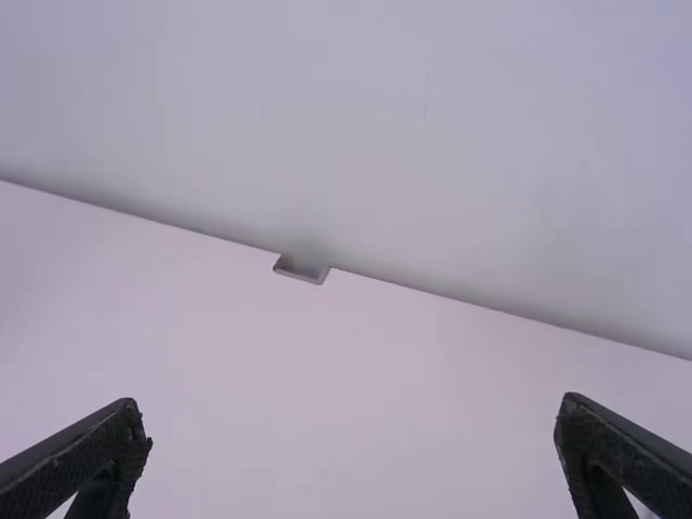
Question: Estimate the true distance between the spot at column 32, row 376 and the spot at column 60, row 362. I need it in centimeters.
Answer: Somewhere around 2.4 centimetres.

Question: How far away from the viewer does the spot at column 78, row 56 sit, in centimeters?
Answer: Roughly 47.0 centimetres from the viewpoint.

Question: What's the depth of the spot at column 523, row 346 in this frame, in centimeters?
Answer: 43.5 centimetres or so.

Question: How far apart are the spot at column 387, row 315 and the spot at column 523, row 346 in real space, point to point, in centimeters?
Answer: Close to 14.3 centimetres.

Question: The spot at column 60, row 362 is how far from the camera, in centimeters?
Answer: I'd estimate 40.9 centimetres.

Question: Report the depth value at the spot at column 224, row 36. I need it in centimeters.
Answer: The depth is 40.0 centimetres.

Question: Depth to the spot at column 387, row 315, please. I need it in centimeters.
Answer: 46.1 centimetres, roughly.

